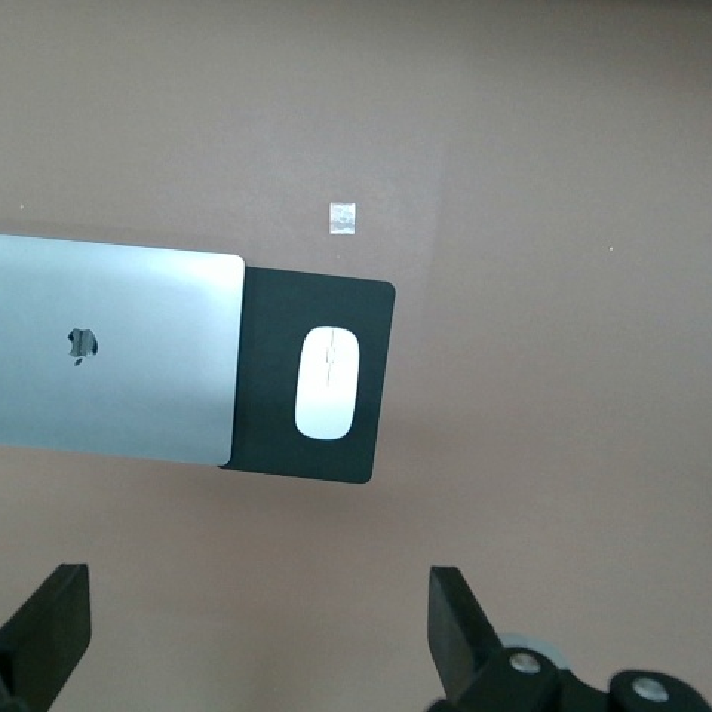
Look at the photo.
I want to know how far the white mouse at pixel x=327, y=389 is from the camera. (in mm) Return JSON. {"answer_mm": 580}
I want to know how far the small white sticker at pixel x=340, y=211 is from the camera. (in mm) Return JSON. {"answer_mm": 558}
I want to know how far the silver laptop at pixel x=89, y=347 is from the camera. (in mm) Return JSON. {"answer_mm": 568}
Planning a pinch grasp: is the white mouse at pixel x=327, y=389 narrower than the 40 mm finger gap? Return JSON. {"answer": false}
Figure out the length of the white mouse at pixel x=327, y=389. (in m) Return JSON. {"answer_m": 0.115}
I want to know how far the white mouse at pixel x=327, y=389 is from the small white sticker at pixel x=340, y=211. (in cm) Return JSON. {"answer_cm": 17.5}
